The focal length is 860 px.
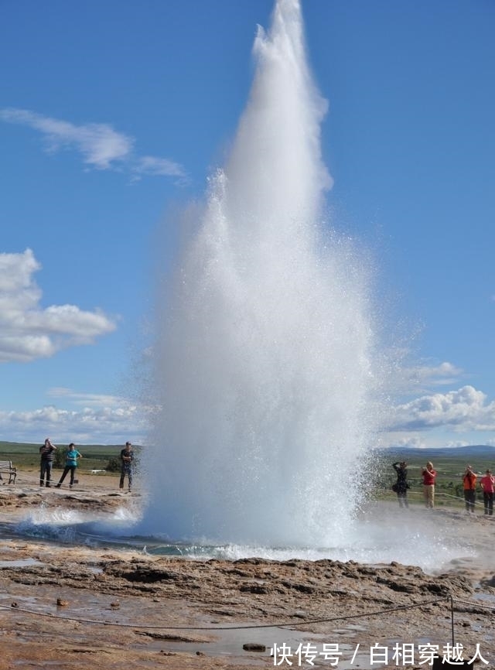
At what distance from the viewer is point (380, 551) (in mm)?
13930

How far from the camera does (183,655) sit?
7227 mm

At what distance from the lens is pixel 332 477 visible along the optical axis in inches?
593

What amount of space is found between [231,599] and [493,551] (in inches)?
289

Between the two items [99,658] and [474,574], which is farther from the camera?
[474,574]

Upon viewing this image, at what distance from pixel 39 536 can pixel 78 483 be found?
13815 millimetres

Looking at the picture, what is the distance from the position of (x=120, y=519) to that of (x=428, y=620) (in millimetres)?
8773

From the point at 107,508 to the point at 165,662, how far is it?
41.6 feet

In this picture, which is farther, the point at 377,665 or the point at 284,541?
the point at 284,541

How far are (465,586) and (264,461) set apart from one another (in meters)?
4.49

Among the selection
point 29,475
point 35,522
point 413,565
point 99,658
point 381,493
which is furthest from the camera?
point 29,475

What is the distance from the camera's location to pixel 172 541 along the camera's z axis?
45.3 feet

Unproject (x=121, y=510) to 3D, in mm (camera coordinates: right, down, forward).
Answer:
(-2728, 3803, 18594)

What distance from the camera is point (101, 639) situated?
7535mm

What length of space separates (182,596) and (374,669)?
3.18 metres

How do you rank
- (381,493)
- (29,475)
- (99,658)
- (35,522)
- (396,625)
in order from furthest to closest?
(29,475), (381,493), (35,522), (396,625), (99,658)

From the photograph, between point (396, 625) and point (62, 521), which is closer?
point (396, 625)

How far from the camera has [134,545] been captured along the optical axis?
13.3m

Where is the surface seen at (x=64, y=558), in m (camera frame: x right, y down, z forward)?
(-2.50, 3.06, 11.70)

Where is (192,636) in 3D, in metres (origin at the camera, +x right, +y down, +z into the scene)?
(-0.50, 2.79, 7.93)

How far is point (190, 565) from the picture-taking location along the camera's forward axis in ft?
36.8

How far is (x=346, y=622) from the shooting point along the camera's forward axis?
8.84 metres

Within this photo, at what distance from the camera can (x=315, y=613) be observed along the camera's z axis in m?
9.23
